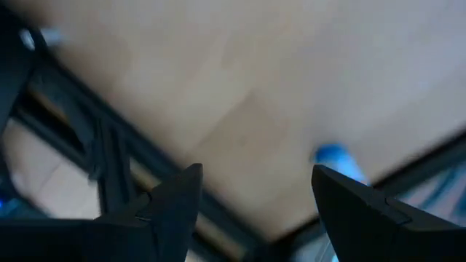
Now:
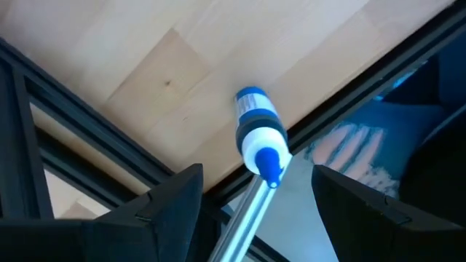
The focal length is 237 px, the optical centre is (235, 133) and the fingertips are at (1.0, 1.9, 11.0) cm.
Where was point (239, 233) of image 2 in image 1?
out of view
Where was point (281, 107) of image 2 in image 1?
[362, 163]
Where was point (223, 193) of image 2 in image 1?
[295, 244]
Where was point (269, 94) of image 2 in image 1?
[348, 151]
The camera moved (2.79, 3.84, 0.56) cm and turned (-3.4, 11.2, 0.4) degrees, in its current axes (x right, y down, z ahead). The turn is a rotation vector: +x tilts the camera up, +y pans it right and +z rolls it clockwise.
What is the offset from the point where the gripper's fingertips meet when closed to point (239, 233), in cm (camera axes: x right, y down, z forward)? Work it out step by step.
Same point in image 1: out of view, so can't triangulate
Depth by eye: about 20.5 cm
Right of the camera: about 0.4 cm
Down from the camera: about 8.8 cm
From the fingertips = (right, down, depth) - fingertips = (0.4, 8.8, 20.5) - (1.0, 1.9, 11.0) = (-0.6, 6.9, 9.5) cm
Is that point where the fingertips would close? no
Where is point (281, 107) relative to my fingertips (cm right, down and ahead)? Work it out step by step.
Same point in image 1: (362, 163)
Lens distortion: small
Without the rotation = (362, 163) rotated by (3.4, -11.2, -0.4) degrees = (307, 146)
Parallax in y = 146 - 107 = 39 px
Pixels from centre = 146 - 133 = 13 px
Depth = (focal length * move down - pixels from centre * move ahead) / parallax = (237 * 3.84 - 13 * 0.56) / 39 = (910.08 - 7.28) / 39 = 902.8 / 39 = 23.1 cm
Right of the camera = (x - centre x) * depth / focal length = (281 - 235) * 23.1 / 237 = 4.5 cm
Down from the camera = (y - centre y) * depth / focal length = (107 - 133) * 23.1 / 237 = -2.5 cm
From the fingertips = (right, down, depth) - fingertips = (4.5, -2.5, 23.1) - (1.0, 1.9, 11.0) = (3.5, -4.4, 12.1) cm
Is that point where the fingertips would close? no
